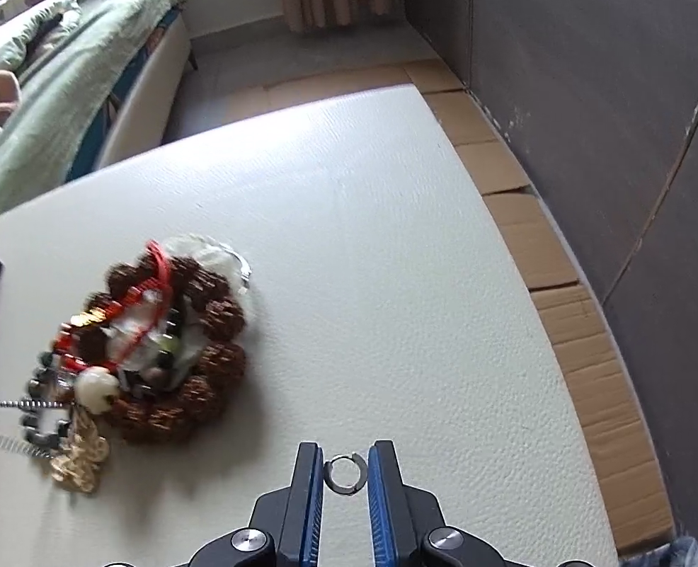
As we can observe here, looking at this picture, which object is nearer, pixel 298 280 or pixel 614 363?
pixel 298 280

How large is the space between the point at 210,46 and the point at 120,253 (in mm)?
1612

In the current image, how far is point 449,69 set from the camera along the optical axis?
3.903 feet

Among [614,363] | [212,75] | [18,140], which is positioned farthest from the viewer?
[212,75]

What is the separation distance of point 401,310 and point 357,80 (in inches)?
46.68

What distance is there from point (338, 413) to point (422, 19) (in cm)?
152.8

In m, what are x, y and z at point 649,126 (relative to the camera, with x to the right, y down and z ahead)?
(0.384, -0.219, 0.442)

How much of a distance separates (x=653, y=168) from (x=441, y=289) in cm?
47.5

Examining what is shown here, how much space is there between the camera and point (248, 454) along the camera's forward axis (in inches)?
6.17

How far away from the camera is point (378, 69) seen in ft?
4.044

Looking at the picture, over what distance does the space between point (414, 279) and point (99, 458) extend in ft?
0.539

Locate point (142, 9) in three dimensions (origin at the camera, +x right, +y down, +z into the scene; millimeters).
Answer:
(-524, -743, 888)

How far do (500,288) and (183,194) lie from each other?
197 mm

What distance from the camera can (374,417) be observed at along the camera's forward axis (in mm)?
158

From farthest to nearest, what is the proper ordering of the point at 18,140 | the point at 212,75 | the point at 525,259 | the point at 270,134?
the point at 212,75 > the point at 525,259 > the point at 18,140 > the point at 270,134

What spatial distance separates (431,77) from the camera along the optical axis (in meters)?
1.167

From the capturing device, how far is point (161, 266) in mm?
175

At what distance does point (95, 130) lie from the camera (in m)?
0.647

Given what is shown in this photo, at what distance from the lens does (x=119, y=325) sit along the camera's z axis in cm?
17.6

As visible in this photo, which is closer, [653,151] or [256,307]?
[256,307]

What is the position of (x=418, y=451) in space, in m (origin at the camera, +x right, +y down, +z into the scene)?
(0.025, 0.060, 0.148)

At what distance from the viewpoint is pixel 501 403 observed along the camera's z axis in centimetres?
15.3
